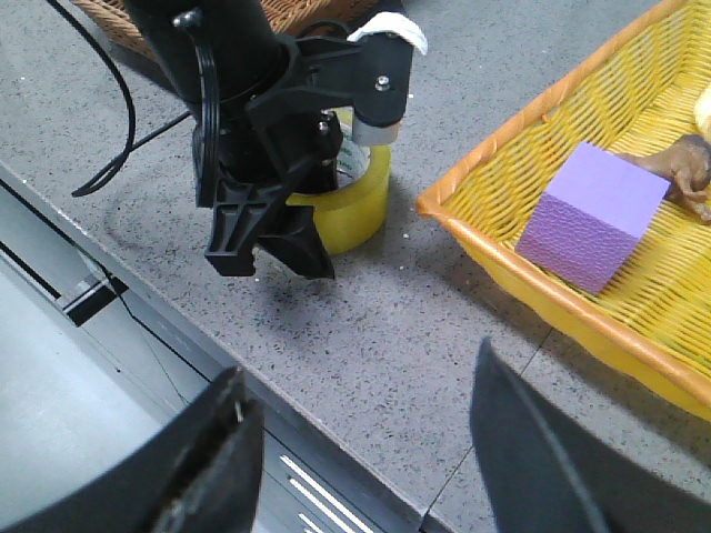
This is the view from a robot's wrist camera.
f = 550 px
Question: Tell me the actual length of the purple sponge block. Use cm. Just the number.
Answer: 8.1

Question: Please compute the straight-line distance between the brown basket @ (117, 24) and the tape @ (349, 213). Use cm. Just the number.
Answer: 27.4

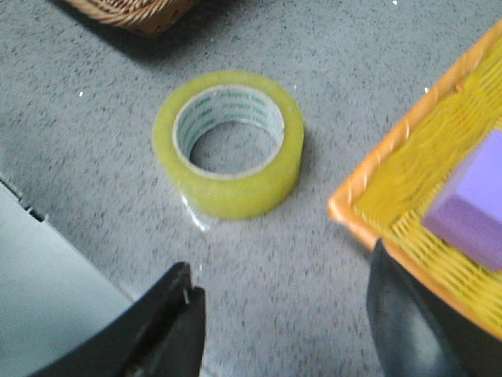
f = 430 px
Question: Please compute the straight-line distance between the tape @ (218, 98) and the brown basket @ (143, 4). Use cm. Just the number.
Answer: 9.6

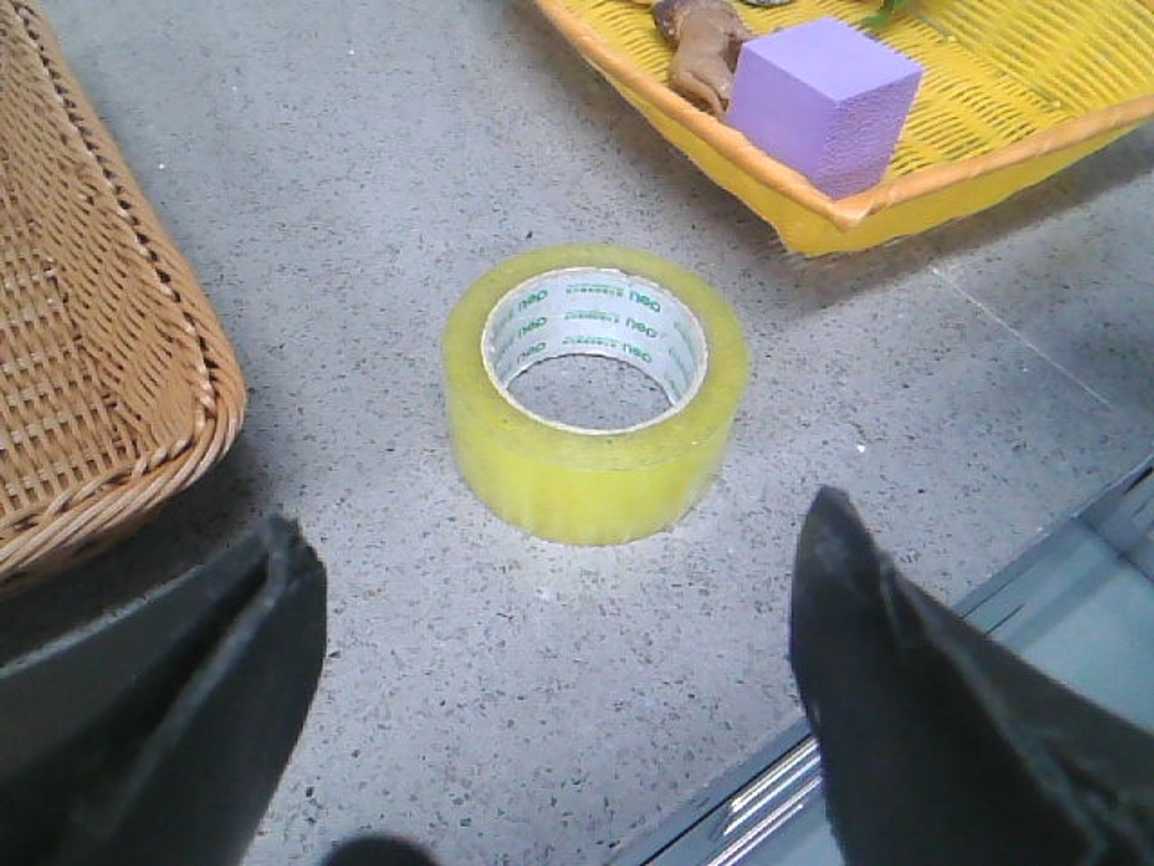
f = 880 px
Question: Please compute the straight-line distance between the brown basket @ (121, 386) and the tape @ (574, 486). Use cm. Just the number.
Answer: 17.2

